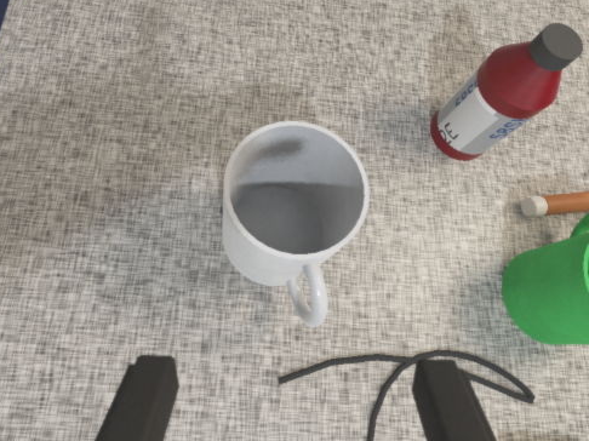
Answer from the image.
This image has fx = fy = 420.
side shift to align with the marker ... right 23.7 cm
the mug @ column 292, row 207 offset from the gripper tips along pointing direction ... 24.7 cm
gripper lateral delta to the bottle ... right 15.6 cm
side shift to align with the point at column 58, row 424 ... left 16.1 cm
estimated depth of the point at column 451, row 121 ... 37.4 cm
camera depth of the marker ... 38.1 cm
